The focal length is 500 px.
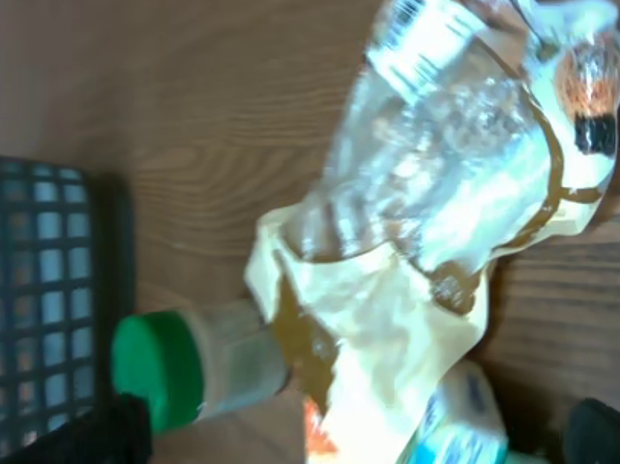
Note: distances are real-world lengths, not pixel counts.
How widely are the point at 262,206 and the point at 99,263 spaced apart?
0.218 meters

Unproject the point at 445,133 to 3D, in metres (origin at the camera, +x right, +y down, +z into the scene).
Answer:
(0.052, -0.038, 0.184)

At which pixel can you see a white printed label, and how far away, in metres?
(422, 17), 0.194 metres

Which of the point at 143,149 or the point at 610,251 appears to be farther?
the point at 143,149

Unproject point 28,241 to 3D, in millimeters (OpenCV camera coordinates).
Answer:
(-230, 8, 432)

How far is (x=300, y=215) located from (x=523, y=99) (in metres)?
0.117

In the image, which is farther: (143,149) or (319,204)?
(143,149)

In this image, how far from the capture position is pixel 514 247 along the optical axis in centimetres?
17.8

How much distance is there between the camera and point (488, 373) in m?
0.206

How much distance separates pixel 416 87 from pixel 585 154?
0.071 m

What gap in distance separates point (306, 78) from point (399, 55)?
0.101m

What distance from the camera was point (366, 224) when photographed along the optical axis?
22.1 cm

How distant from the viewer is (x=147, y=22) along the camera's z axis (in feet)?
1.532

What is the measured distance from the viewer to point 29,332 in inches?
17.04

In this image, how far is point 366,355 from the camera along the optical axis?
207 millimetres

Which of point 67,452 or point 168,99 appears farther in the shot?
point 168,99

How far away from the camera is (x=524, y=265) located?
19.2cm

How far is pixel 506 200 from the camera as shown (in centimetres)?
17.2
